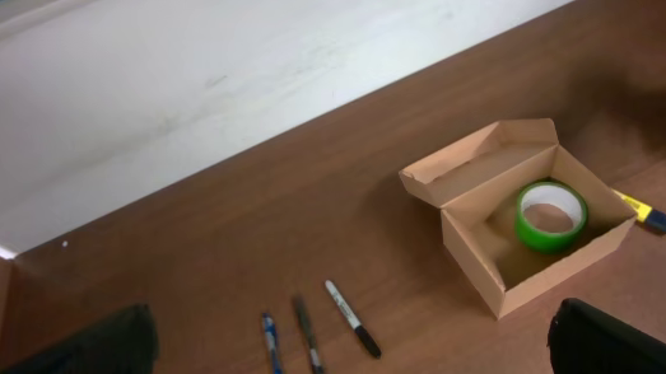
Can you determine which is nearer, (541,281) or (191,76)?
(541,281)

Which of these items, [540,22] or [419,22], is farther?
[540,22]

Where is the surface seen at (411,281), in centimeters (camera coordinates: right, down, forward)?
(11.5, 13.8, 59.9)

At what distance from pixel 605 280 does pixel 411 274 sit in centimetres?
25.7

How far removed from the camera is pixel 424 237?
632 millimetres

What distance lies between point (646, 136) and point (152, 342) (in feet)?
2.526

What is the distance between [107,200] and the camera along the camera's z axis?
813 mm

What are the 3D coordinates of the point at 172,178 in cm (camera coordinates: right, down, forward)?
(-31.4, -1.7, 83.0)

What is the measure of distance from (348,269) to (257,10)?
0.427 m

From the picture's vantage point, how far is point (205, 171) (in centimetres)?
83.5

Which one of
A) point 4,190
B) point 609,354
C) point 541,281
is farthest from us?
point 4,190

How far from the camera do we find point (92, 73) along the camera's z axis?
0.632m

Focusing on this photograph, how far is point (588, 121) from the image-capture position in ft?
2.208

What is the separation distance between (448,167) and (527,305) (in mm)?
242

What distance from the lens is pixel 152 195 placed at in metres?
0.836

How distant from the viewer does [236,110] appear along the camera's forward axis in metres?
0.767

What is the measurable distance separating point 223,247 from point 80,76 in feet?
1.113

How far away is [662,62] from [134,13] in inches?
34.85

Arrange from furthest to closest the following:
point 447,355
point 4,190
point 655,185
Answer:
point 4,190
point 655,185
point 447,355

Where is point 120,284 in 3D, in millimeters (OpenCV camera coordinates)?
(-363, 167, 732)

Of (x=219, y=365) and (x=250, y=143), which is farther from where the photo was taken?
(x=250, y=143)

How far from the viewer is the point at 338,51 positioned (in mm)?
750

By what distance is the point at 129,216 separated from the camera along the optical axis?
0.817 metres
